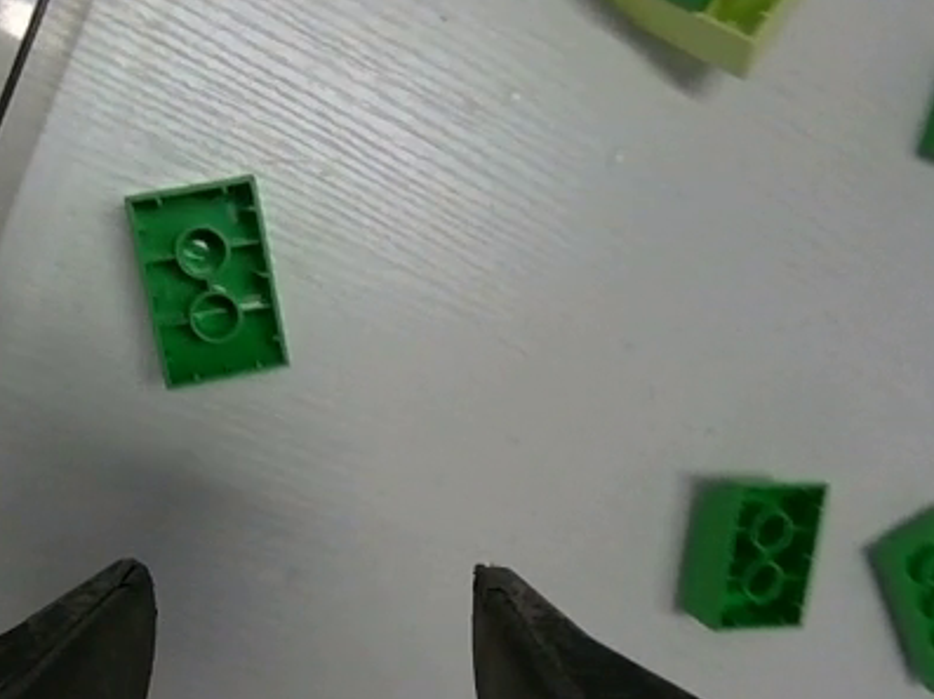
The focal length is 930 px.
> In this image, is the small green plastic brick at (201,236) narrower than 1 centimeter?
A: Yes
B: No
B
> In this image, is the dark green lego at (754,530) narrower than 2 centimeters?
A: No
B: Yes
A
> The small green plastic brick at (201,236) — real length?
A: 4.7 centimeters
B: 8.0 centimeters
A
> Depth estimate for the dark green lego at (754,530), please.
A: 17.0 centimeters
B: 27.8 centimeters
B
